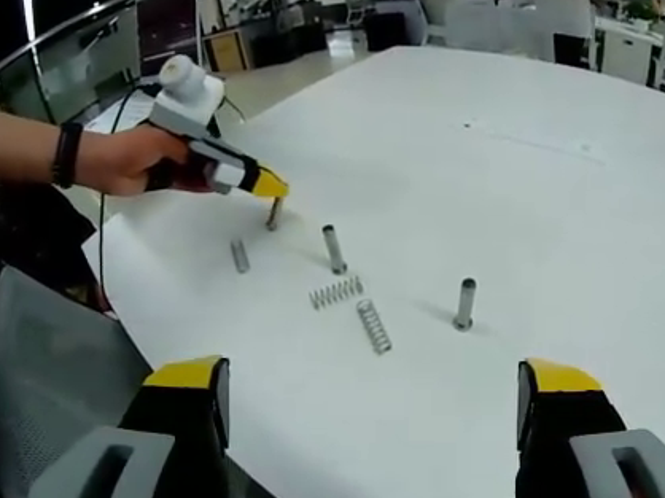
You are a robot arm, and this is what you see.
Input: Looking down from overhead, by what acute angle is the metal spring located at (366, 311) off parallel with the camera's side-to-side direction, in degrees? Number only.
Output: 74
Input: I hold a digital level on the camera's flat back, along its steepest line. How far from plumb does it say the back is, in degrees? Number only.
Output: 44
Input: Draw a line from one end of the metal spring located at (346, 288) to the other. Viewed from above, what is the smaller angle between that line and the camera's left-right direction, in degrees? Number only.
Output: 17
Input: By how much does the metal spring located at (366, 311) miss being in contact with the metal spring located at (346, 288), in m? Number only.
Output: 0.020
